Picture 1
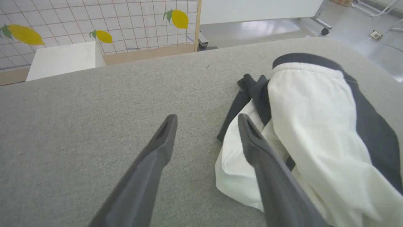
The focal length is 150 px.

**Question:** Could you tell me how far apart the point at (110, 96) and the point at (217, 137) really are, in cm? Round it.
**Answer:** 16 cm

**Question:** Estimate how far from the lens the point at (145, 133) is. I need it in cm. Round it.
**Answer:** 18 cm

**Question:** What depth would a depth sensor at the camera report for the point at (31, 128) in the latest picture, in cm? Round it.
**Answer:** 17 cm

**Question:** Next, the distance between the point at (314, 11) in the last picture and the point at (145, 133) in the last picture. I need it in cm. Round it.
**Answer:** 158 cm

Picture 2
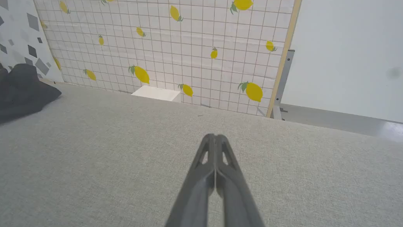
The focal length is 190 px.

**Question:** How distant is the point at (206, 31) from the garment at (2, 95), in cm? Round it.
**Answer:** 66 cm

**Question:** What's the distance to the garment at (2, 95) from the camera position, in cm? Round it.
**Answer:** 34 cm

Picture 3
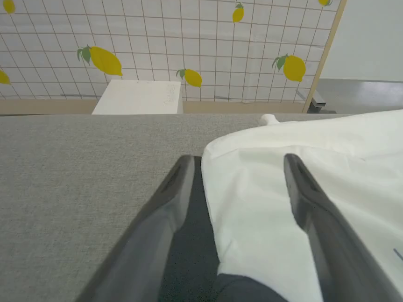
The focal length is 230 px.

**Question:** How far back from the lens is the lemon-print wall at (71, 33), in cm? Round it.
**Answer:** 64 cm

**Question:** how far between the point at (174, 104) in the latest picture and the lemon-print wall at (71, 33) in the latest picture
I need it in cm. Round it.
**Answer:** 32 cm

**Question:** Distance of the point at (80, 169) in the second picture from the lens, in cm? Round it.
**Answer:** 28 cm

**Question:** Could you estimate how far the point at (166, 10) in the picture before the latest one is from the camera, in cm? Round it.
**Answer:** 80 cm

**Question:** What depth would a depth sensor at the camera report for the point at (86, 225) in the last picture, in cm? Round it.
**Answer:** 17 cm

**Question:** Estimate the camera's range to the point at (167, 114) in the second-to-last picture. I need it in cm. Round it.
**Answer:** 40 cm

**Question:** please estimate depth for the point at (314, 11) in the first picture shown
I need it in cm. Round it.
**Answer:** 118 cm

